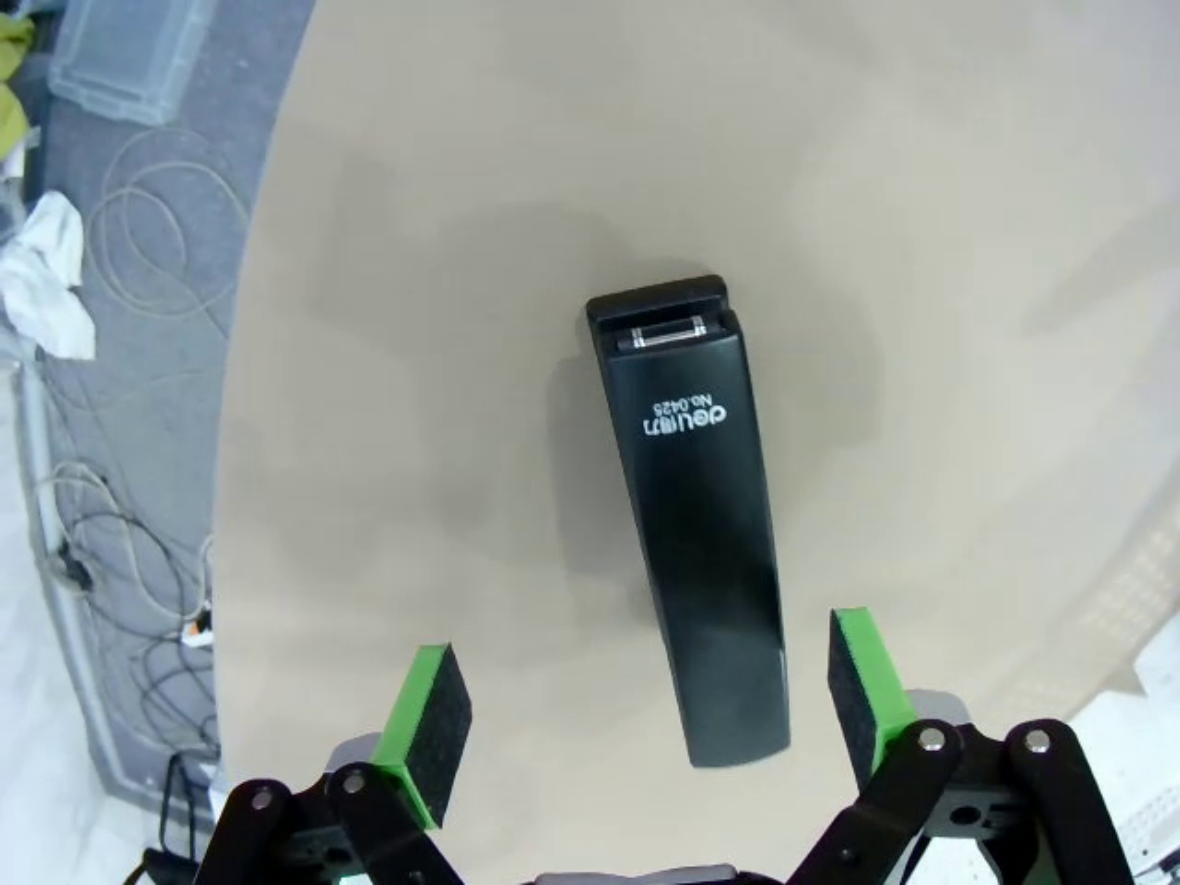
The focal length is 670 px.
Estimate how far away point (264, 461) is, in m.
0.177
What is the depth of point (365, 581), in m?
0.204
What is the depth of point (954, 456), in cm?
18.4
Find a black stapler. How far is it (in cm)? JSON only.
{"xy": [670, 345], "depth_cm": 12.4}
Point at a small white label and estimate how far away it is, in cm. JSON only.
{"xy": [690, 413], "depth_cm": 12.6}
